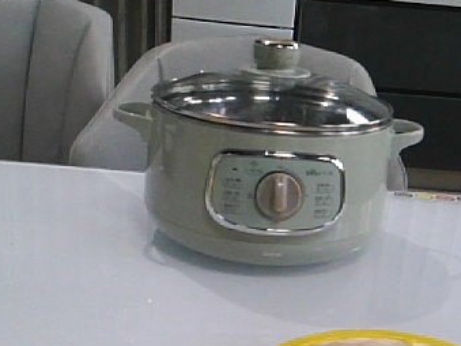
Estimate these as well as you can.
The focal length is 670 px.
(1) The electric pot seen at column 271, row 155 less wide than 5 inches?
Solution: no
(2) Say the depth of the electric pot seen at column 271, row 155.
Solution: 22.1 inches
